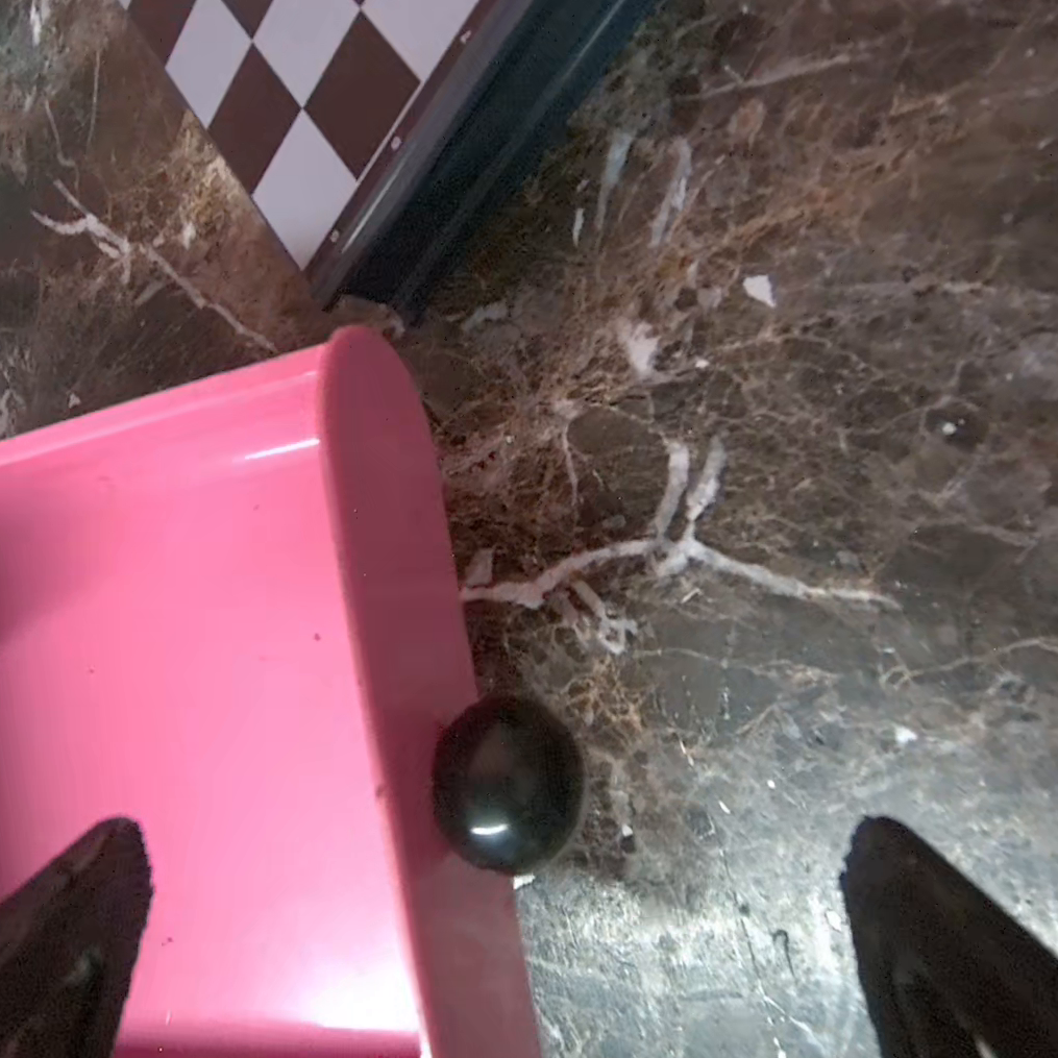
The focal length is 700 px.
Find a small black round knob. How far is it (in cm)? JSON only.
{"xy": [516, 821], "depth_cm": 12.9}
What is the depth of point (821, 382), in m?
0.157
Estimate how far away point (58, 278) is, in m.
0.315
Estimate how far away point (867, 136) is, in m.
0.150
